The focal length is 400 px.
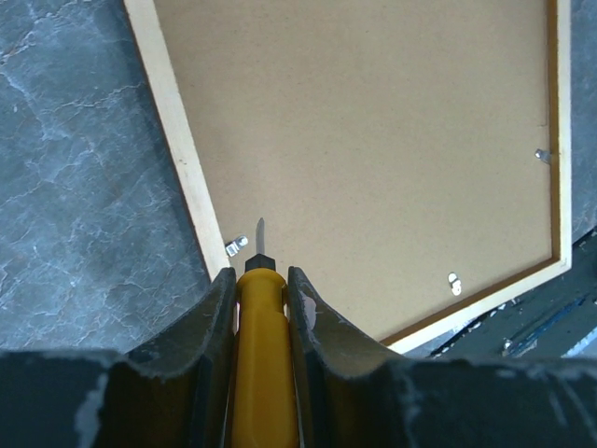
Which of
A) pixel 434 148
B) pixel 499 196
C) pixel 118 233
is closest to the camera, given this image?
pixel 118 233

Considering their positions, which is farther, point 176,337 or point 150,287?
point 150,287

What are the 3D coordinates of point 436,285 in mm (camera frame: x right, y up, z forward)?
(118, -53, 357)

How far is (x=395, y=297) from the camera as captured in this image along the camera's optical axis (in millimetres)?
340

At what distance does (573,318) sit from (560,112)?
0.763ft

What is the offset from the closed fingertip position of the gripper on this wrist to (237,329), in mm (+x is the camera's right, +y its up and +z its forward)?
(0, -4, -60)

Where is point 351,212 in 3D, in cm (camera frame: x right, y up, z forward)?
(3.8, 0.9, 30.2)

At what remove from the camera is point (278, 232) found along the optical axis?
0.920ft

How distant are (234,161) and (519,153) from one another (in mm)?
256

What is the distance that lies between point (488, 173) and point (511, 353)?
0.200 meters

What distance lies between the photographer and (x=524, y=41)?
13.36 inches

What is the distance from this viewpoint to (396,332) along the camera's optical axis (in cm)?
34.9

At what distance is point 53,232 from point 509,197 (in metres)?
0.362

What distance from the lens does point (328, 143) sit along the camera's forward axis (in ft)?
0.926

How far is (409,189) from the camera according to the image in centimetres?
32.0

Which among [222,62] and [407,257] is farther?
[407,257]

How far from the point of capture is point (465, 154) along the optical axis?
33.6cm

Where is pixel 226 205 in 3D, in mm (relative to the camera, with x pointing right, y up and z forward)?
(-48, 12, 261)

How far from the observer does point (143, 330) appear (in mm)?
264

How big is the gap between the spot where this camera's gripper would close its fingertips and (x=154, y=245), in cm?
13.4

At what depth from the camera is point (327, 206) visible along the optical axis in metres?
0.293

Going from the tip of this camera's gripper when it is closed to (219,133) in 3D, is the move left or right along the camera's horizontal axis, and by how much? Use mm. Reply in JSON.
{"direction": "left", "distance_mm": 36}

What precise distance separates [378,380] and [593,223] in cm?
50.7

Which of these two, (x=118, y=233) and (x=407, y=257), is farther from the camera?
(x=407, y=257)

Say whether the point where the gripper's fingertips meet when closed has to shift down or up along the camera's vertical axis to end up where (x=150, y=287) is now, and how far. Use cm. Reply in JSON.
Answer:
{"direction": "down", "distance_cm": 2.3}

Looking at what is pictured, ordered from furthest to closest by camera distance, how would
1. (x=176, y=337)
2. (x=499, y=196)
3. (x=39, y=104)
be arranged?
(x=499, y=196), (x=39, y=104), (x=176, y=337)

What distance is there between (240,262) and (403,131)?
0.154 meters
